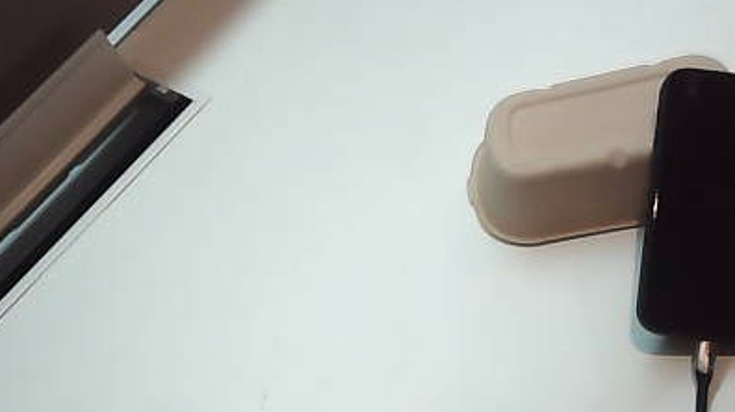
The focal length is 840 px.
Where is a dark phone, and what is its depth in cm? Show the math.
Pixel: (715, 270)
Endpoints: (707, 338), (734, 75)
Span in the image = sqrt((734 - 707)^2 + (338 - 75)^2) = 264 px
Actual span ≈ 16.1 cm
Distance from the camera = focal length * actual span / span in the image = 840 * 16.1 / 264 = 51.2 cm
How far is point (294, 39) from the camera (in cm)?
77.5
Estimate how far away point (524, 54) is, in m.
0.673
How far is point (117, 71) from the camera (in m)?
0.811
